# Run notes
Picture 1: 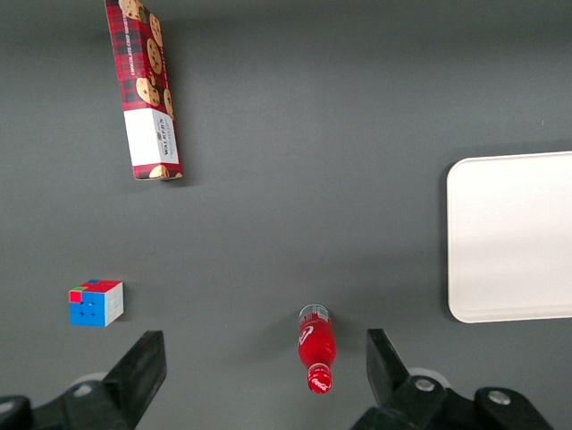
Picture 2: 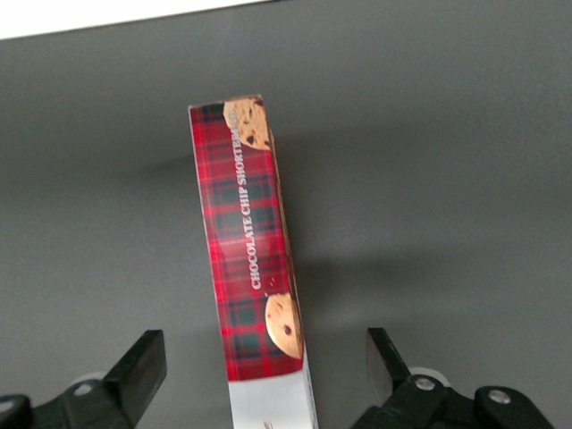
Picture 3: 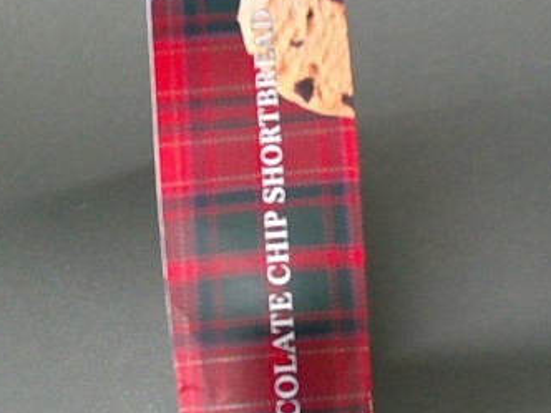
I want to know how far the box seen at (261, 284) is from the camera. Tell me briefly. 0.111 m from the camera.
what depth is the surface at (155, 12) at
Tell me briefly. Around 0.120 m.
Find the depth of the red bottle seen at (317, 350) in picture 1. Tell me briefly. It's 0.447 m away.
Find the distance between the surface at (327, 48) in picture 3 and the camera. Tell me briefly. 0.116 m.
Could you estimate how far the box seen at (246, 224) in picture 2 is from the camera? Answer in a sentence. The box seen at (246, 224) in picture 2 sits about 0.164 m away.
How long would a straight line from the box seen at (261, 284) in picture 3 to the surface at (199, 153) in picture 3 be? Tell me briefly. Best guess: 0.025 m.
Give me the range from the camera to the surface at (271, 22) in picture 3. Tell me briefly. That's 0.117 m.
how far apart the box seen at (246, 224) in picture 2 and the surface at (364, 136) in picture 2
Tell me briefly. Approximately 0.146 m.
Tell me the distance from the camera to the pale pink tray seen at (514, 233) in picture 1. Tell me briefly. About 0.553 m.
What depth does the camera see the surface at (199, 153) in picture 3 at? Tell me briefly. 0.115 m from the camera.
